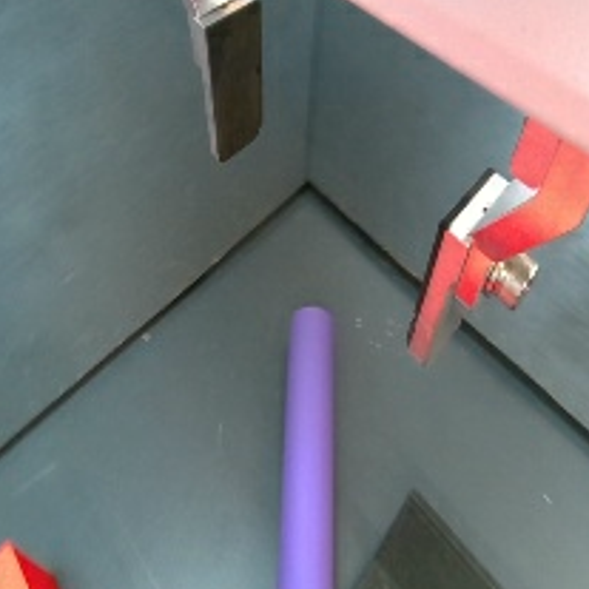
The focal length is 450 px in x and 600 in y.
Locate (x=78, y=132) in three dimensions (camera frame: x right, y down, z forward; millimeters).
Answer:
(-152, -85, 313)

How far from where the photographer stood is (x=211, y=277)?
370 millimetres

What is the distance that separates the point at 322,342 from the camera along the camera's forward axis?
304 millimetres

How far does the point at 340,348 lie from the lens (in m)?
0.337

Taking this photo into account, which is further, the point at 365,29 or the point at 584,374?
the point at 365,29

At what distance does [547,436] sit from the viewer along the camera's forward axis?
302 millimetres

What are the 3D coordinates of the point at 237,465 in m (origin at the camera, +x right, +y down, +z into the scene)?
(-0.038, 0.085, 0.293)

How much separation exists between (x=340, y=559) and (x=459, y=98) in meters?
0.265

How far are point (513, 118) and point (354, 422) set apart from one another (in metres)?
0.201

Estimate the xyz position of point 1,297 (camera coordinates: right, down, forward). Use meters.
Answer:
(-0.193, 0.001, 0.291)

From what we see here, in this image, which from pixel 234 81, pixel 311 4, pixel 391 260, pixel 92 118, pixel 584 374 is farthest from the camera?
pixel 311 4

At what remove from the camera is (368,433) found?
0.304 m

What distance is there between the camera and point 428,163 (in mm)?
354

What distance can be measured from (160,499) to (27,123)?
0.207 metres

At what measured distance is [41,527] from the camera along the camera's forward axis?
0.900 ft

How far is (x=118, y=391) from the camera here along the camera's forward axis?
320 millimetres

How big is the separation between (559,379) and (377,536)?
0.493ft

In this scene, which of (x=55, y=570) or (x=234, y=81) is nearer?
(x=234, y=81)

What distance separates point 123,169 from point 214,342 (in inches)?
4.61

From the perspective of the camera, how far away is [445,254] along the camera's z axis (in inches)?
4.66

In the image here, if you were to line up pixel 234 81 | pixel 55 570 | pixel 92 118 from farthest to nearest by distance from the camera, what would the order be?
1. pixel 92 118
2. pixel 55 570
3. pixel 234 81

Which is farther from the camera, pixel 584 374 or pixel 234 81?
pixel 584 374

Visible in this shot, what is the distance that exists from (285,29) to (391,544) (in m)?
0.323
